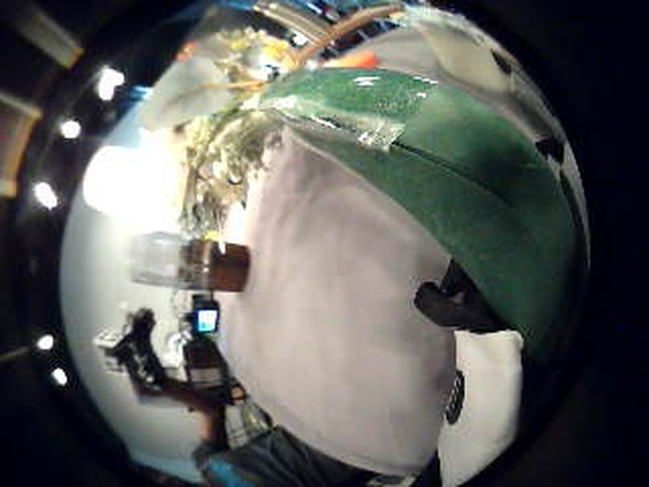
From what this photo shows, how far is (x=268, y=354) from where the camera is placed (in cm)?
25.3

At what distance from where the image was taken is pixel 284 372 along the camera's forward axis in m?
0.213

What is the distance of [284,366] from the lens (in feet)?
0.704

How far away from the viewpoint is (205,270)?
0.284 metres
